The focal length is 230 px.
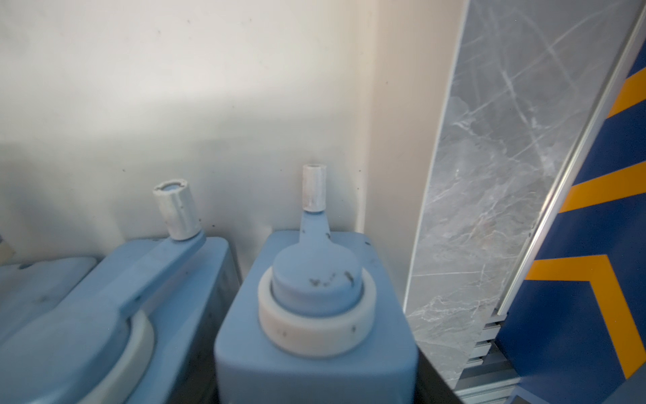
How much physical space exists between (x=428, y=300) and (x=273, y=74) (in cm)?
18.3

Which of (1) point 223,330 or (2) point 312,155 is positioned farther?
(2) point 312,155

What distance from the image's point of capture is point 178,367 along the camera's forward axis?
0.206ft

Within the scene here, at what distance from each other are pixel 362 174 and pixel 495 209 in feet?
0.325

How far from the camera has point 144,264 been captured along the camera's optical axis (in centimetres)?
7.6

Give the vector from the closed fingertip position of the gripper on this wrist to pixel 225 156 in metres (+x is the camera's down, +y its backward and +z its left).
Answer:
(-0.068, -0.009, 0.042)

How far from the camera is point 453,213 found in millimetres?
144

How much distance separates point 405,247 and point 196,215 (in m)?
0.086

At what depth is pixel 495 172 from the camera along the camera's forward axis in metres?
0.135

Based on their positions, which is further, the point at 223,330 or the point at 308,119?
the point at 308,119

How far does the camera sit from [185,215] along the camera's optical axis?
83mm

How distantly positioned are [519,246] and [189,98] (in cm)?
22.8

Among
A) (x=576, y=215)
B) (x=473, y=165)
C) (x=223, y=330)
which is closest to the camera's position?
(x=223, y=330)

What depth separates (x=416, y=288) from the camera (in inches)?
6.69

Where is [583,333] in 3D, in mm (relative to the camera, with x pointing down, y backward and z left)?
(118, -210, -248)

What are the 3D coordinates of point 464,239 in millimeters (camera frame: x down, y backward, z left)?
(27, -155, -102)

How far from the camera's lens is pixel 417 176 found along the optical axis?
8.2cm

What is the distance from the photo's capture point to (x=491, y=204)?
146 mm

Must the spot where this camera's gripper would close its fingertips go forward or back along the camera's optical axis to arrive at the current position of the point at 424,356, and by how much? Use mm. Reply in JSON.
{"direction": "back", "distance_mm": 31}

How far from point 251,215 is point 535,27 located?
15.8 centimetres

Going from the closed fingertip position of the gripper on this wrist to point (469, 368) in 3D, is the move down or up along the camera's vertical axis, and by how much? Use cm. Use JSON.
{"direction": "down", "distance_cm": 14.4}

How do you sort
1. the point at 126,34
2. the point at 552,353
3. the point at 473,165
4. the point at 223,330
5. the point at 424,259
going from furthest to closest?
the point at 552,353 → the point at 424,259 → the point at 473,165 → the point at 126,34 → the point at 223,330

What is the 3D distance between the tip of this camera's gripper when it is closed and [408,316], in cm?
12.2

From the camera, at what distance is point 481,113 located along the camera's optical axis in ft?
0.385

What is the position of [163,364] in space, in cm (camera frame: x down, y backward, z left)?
(4.3, -6.3, 4.3)

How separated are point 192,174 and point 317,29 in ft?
0.261
